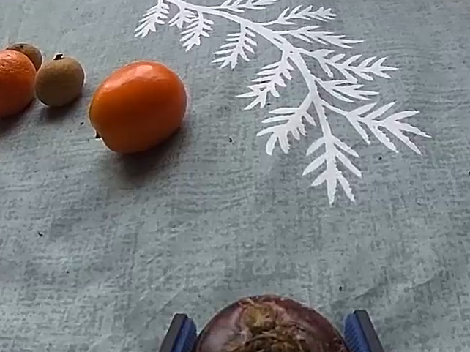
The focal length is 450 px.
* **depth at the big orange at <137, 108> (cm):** 16.9
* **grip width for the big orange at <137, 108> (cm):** 4.0
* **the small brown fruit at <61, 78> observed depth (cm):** 21.1
